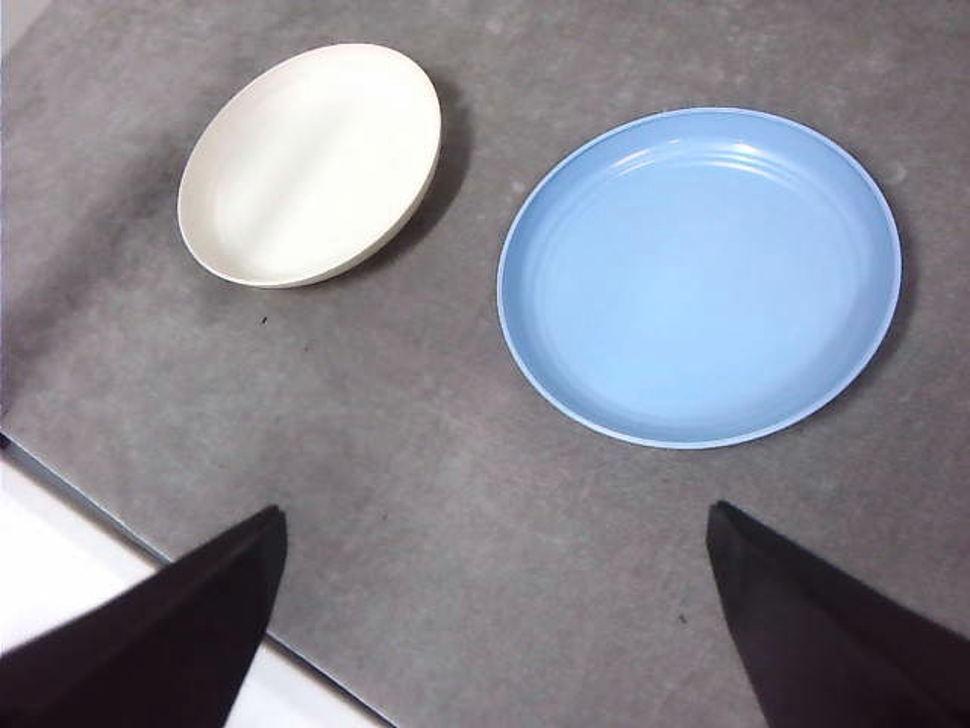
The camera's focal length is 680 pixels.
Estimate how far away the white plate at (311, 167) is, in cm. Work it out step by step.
True size ≈ 19.6 cm
Opposite edges: (209, 270), (415, 64)
Size in the image = √((415 - 209)² + (270 - 64)²) = 291 px
Depth = focal length · true size / size in the image = 680 · 19.6 / 291 = 45.8 cm
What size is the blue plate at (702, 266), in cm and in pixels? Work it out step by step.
True size ≈ 19.7 cm
Opposite edges: (499, 279), (899, 279)
Size in the image = 899 - 499 = 400 px
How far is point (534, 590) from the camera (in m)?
0.336
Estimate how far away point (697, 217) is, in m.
0.384
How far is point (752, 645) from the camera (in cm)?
10.5
